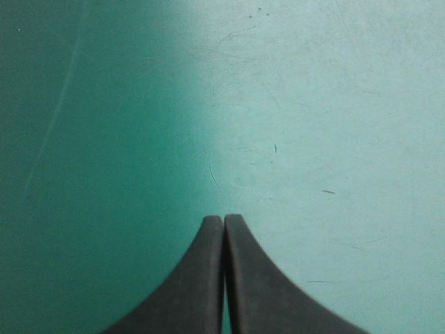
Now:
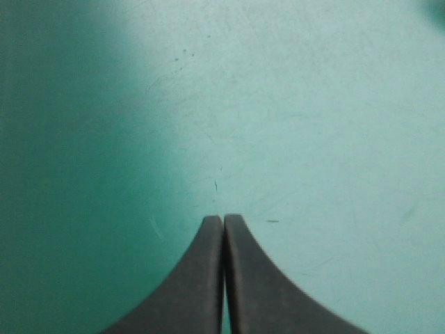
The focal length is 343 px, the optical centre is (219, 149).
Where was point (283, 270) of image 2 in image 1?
[332, 240]
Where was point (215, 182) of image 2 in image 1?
[275, 145]
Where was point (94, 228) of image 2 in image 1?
[153, 168]
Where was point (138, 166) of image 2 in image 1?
[201, 117]
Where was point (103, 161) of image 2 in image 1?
[168, 106]
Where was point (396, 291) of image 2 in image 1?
out of view
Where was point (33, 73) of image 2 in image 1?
[108, 9]
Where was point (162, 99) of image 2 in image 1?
[231, 55]
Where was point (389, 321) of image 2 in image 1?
[432, 307]
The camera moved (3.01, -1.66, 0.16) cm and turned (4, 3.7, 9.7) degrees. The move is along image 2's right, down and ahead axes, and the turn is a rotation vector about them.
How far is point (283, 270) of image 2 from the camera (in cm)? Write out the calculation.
In image 1: (332, 240)
Lens distortion: small
Corrected for the turn = (332, 240) rotated by (-4, -3.7, -9.7) degrees = (326, 245)
Disparity in x = 326 − 283 = 43 px
Pixels from centre = 326 − 219 = 107 px
Depth = (focal length × move right − pixels from centre × move ahead) / disparity = (343 × 3.01 − 107 × 0.16) / 43 = (1032.43 − 17.12) / 43 = 1015.31 / 43 = 23.6 cm
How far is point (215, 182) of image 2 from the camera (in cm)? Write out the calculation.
In image 1: (275, 145)
Lens distortion: small
Corrected for the turn = (275, 145) rotated by (-4, -3.7, -9.7) degrees = (253, 161)
Disparity in x = 253 − 215 = 38 px
Pixels from centre = 253 − 219 = 34 px
Depth = (focal length × move right − pixels from centre × move ahead) / disparity = (343 × 3.01 − 34 × 0.16) / 38 = (1032.43 − 5.44) / 38 = 1026.99 / 38 = 27.0 cm
